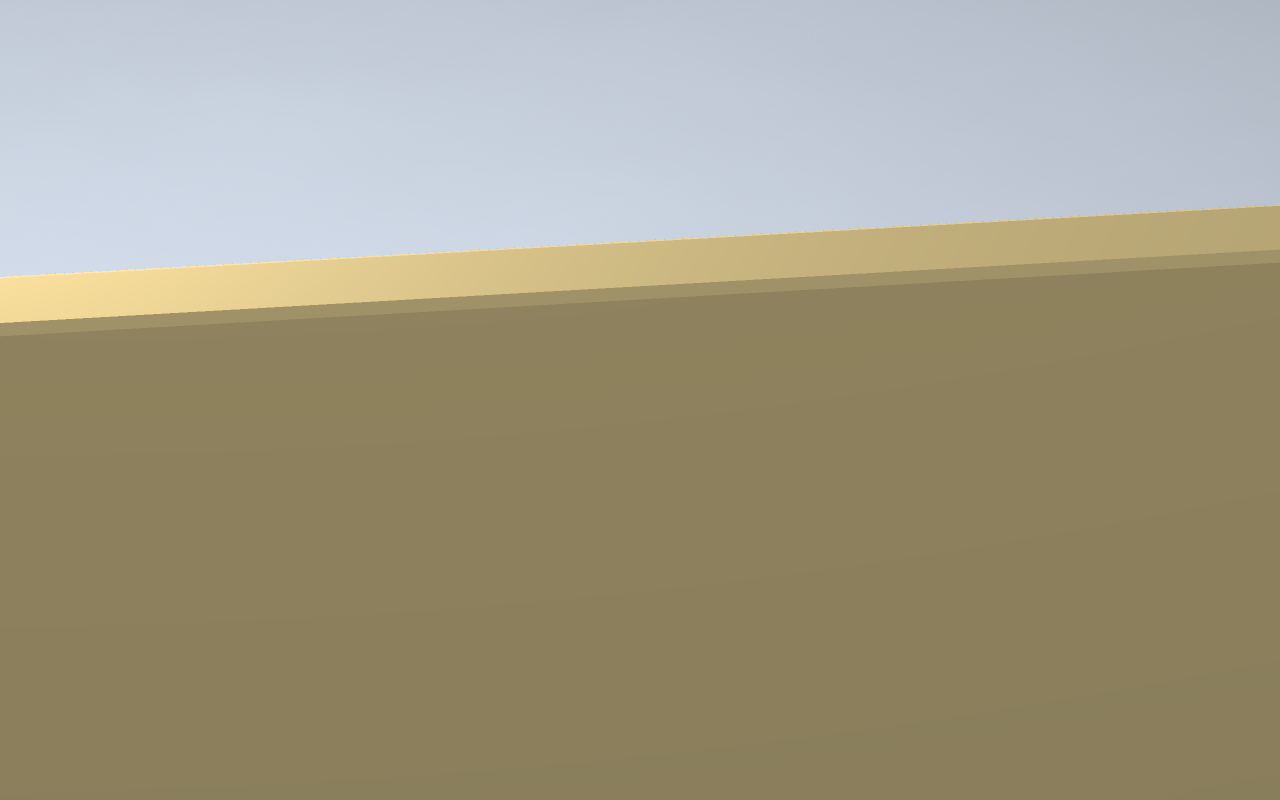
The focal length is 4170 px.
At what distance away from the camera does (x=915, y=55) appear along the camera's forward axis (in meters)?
1.034

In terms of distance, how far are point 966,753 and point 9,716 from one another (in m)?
0.119

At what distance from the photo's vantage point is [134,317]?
1.442 feet

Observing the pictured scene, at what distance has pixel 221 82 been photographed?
1.028 metres

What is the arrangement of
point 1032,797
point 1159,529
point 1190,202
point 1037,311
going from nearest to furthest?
point 1037,311
point 1159,529
point 1032,797
point 1190,202

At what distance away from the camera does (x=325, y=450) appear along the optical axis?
460 millimetres

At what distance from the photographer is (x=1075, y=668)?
51.0 centimetres

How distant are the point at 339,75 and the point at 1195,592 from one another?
22.05 inches

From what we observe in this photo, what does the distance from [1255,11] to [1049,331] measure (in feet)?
2.026

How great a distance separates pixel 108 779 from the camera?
0.511 meters

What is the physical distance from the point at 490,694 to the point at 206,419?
0.218 ft

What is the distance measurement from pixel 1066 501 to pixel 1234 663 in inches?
1.75

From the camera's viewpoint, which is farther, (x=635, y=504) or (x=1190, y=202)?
(x=1190, y=202)

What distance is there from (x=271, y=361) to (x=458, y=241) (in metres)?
0.496

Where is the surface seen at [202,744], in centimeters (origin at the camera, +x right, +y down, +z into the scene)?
(-5.3, 4.2, 50.7)

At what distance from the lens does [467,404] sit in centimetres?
45.6

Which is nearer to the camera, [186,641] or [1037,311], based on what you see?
[1037,311]

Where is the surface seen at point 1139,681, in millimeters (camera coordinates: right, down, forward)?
(62, 35, 514)

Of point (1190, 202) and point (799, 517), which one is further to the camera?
point (1190, 202)

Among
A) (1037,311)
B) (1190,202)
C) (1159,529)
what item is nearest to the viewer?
(1037,311)

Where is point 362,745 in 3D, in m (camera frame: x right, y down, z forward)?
(-0.034, 0.042, 0.510)

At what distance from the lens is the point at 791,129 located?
994mm

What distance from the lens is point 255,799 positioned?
51.8cm
